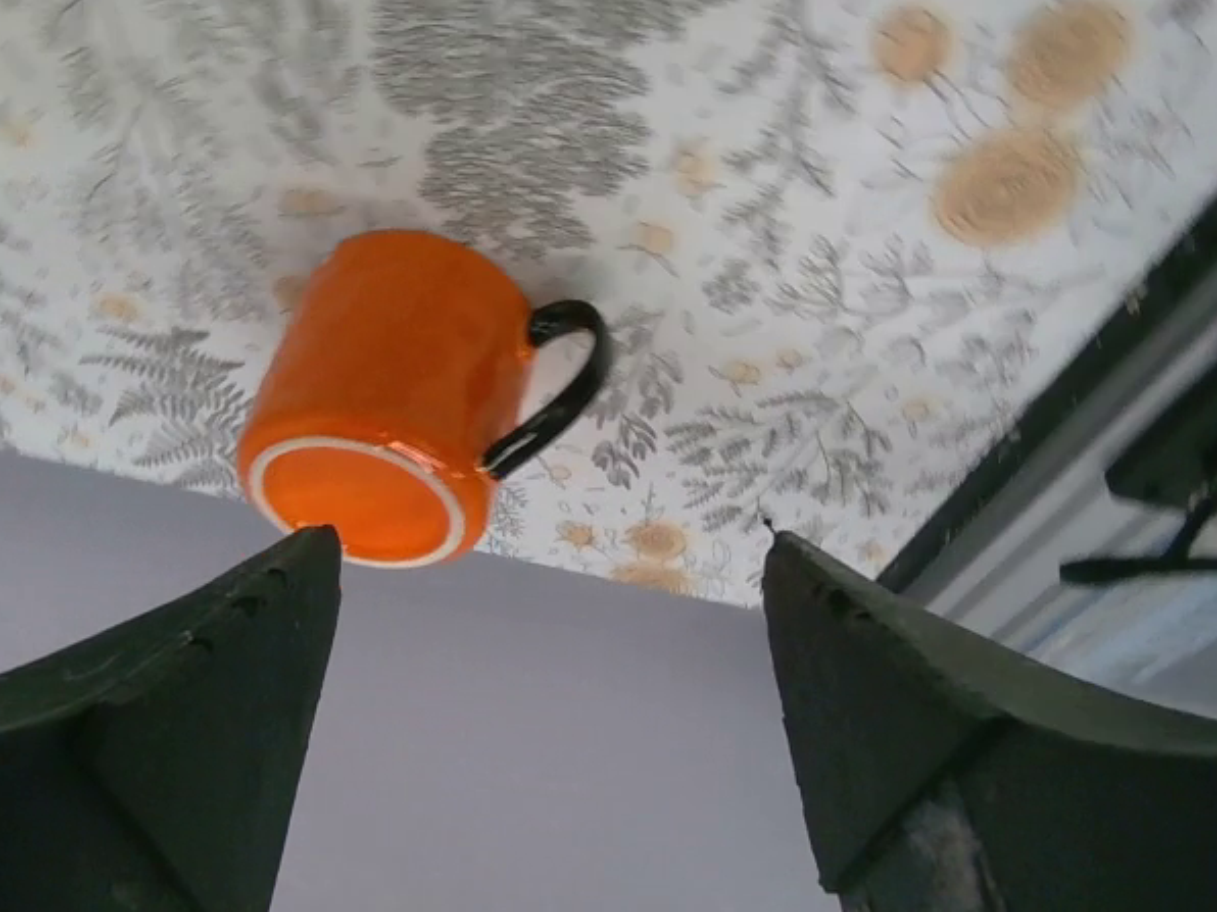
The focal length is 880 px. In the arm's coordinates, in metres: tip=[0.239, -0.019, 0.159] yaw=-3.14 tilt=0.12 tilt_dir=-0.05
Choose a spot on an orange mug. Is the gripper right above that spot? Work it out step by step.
Orange mug: pixel (405, 392)
Going straight down, the gripper lands at: (617, 84)
Gap right in the picture ~ -0.054 m
Gap up in the picture ~ -0.064 m
Picture right, in the arm's axes = (cos(yaw), sin(yaw)) = (cos(-3.14), sin(-3.14)) = (-1.000, -0.002)
Picture up, in the arm's axes = (-sin(yaw), cos(yaw)) = (0.002, -1.000)
Move = gap right * picture right + gap up * picture up = -0.054 * (-1.000, -0.002) + (-0.064) * (0.002, -1.000) = (0.054, 0.064) m
Goal = tip + move = (0.239, -0.019) + (0.054, 0.064) = (0.293, 0.045) m
Length of the move = sqrt(0.054**2 + 0.064**2) = 0.084 m
Lined up (within 0.02 m)? 0.084 >= 0.02, so no
